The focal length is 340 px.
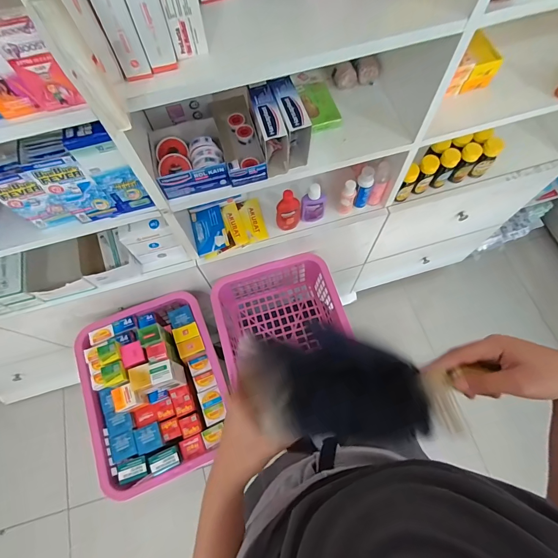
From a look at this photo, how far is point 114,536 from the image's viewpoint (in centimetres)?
126.3

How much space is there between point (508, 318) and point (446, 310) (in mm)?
251

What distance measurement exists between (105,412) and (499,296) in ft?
5.14

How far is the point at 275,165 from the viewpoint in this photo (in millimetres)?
626

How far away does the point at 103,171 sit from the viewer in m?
0.50

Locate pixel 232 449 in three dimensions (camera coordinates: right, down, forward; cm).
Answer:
(-4.6, 16.6, 32.8)

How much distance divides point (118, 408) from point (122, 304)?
280mm

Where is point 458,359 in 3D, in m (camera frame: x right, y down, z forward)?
(0.184, 0.083, 0.345)

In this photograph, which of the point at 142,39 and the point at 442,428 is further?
the point at 142,39

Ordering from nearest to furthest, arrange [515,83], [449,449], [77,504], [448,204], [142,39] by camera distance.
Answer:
[449,449] → [142,39] → [515,83] → [448,204] → [77,504]

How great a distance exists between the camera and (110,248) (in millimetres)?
802

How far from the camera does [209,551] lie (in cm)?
30.7

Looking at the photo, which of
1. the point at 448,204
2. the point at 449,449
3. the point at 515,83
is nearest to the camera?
the point at 449,449

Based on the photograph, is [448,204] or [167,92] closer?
[167,92]

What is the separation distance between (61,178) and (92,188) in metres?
0.04

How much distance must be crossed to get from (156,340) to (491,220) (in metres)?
1.01

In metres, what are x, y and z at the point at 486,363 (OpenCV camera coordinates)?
(0.218, 0.089, 0.354)

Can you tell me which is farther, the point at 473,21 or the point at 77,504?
the point at 77,504

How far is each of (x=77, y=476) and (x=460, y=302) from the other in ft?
5.72

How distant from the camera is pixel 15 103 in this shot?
385mm

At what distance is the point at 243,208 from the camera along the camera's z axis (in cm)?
83.2

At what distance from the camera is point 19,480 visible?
50.89 inches

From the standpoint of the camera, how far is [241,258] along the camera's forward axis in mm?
927
